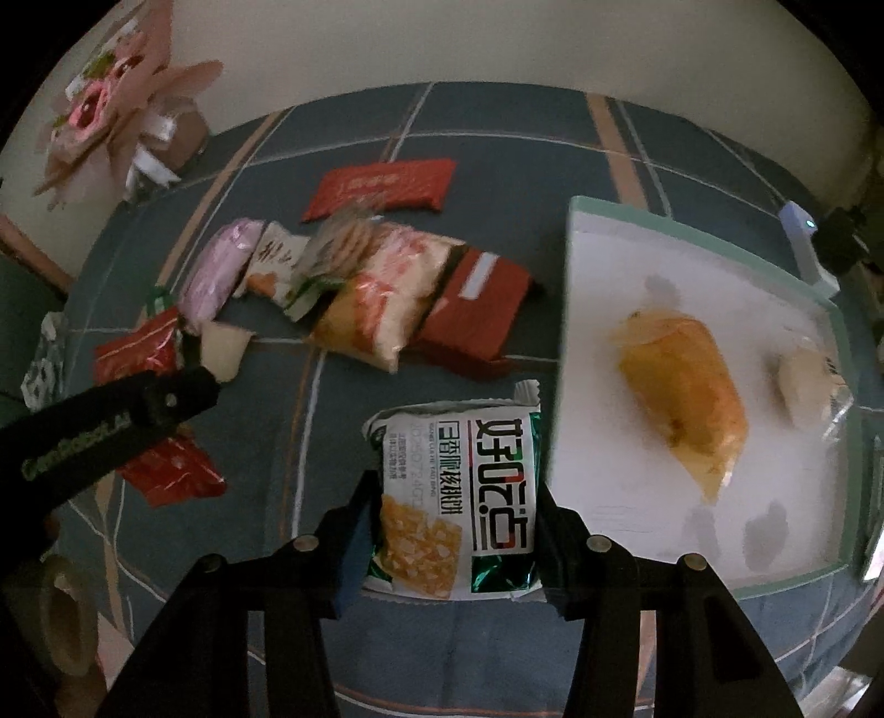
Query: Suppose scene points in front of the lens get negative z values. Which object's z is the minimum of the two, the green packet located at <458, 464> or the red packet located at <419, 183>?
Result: The red packet.
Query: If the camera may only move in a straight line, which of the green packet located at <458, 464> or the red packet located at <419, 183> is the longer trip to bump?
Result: The red packet.
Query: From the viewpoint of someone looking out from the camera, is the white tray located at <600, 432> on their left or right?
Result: Right.
